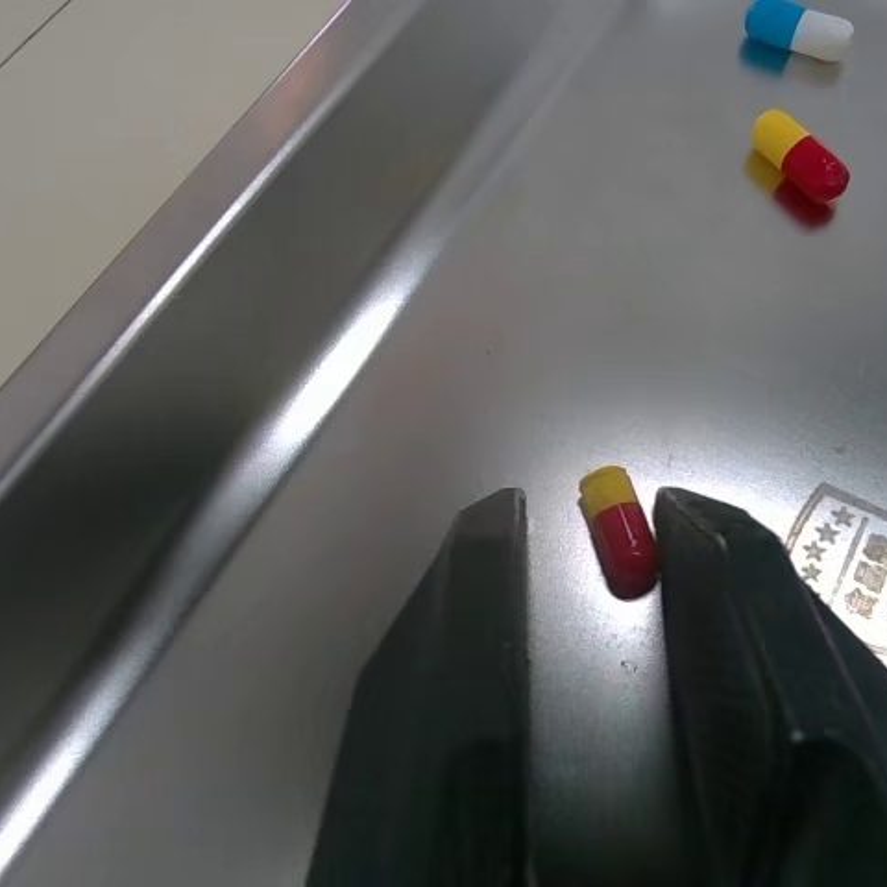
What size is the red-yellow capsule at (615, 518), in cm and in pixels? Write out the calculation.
True size ≈ 1.9 cm
Opposite edges: (599, 468), (641, 596)
Size in pixels = √((641 − 599)² + (596 − 468)²) = 135 px
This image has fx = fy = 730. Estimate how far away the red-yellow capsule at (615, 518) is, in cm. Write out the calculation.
Distance = focal length × true size ÷ size in pixels = 730 × 1.9 ÷ 135 = 10.3 cm
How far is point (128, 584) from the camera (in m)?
0.097
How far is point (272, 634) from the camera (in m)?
0.096
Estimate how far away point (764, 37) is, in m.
0.142
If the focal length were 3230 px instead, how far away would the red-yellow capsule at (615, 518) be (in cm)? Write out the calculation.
Distance = focal length × true size ÷ size in pixels = 3230 × 1.9 ÷ 135 = 45.5 cm
